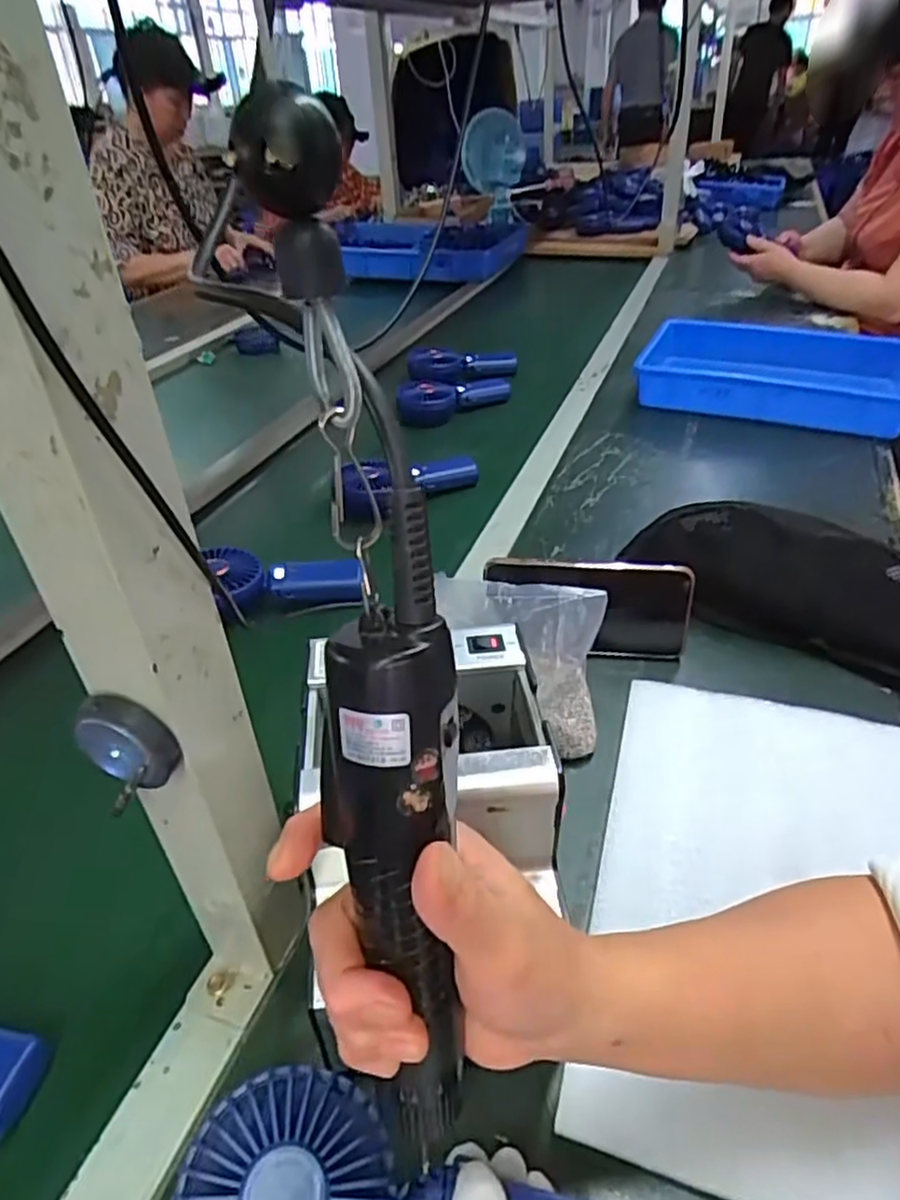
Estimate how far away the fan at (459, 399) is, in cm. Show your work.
Edges: (395, 400), (511, 396)
True size ≈ 17.9 cm
Size in pixels = √((511 − 395)² + (400 − 396)²) = 116 px
Focal length ≈ 700 px
Distance = focal length × true size / size in pixels = 700 × 17.9 / 116 = 108.0 cm
